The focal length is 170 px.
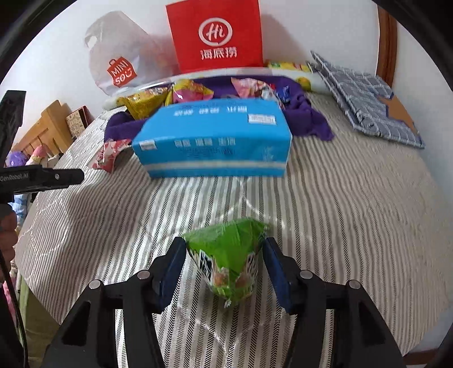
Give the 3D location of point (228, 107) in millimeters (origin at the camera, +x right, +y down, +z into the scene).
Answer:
(6, -92, 165)

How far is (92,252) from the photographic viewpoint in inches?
5.68

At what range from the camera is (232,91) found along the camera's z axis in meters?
0.33

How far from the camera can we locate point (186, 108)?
175 millimetres

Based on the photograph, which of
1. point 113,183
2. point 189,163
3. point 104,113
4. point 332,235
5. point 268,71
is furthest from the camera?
point 104,113

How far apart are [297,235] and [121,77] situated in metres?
0.56

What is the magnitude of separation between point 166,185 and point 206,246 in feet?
0.38

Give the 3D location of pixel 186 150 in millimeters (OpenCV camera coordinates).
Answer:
(-35, -43, 158)

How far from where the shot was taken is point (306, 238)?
5.32 inches

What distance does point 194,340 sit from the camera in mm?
95

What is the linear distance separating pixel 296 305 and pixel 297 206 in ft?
0.35

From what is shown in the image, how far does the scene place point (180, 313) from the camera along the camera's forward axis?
109 mm

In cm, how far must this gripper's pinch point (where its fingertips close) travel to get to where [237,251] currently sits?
3.6

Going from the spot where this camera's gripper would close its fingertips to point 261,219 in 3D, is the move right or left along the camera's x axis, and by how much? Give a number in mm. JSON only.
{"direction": "right", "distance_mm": 33}

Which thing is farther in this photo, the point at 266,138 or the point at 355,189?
the point at 355,189

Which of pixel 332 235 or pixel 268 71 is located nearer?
pixel 332 235

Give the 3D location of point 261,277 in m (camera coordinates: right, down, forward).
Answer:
(0.029, 0.062, 0.121)

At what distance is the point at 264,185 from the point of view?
17.4 centimetres

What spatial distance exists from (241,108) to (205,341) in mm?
211

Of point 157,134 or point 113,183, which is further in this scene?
point 113,183

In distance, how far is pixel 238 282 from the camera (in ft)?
0.30

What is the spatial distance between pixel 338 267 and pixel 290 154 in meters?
0.14

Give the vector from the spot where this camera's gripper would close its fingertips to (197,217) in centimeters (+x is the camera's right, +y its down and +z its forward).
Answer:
(-2.5, -1.7, 3.0)

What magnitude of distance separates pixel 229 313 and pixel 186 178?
145 mm

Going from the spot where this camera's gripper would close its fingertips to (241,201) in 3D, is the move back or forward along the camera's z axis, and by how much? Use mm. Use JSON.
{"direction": "forward", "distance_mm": 36}

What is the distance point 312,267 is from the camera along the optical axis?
0.12 meters

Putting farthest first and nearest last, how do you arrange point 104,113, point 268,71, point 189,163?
point 104,113
point 268,71
point 189,163
